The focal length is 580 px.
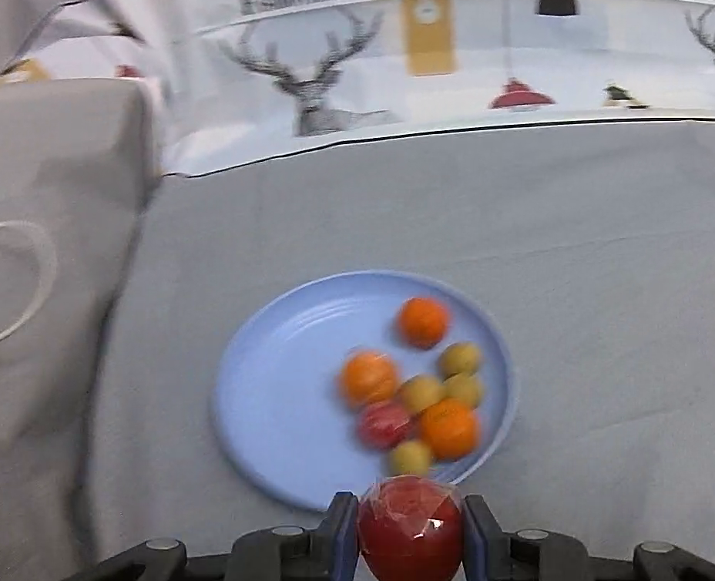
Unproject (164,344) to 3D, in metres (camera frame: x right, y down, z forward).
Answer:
(-0.155, 0.040, 0.439)

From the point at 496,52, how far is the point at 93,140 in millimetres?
493

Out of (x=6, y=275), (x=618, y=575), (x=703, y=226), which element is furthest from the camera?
(x=703, y=226)

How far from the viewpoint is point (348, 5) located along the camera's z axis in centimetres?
64.1

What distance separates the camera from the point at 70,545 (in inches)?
10.98

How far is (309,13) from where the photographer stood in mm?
641

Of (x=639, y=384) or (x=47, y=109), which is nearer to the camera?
(x=639, y=384)

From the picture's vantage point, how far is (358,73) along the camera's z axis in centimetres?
68.9

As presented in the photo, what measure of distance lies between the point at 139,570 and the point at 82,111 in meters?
0.484

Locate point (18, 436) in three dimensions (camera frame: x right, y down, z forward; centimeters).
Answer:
(-19.3, 7.4, 27.4)

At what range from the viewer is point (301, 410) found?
14.98 inches

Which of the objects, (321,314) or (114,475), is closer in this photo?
(114,475)

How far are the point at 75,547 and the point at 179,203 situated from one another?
386 mm

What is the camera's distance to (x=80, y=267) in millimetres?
392

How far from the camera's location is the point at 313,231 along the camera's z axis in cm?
52.9

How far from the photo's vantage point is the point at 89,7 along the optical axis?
23.20 inches

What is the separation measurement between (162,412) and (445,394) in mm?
202

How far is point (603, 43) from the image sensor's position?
667 mm

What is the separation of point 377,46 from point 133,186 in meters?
0.346

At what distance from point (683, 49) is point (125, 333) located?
77.5cm

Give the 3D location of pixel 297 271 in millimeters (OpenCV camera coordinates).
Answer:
(-52, -17, 492)

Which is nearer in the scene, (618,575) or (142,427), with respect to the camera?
(618,575)

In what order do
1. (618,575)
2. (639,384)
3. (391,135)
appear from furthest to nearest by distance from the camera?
(391,135), (639,384), (618,575)
